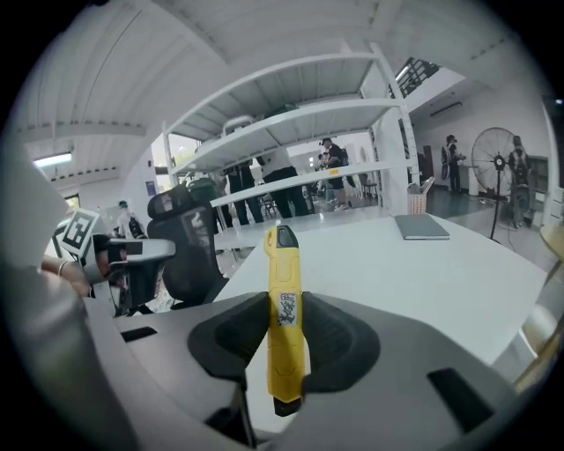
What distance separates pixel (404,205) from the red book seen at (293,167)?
I can't answer that: there isn't a red book in the photo.
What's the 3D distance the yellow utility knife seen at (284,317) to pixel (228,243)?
about 123.5 centimetres
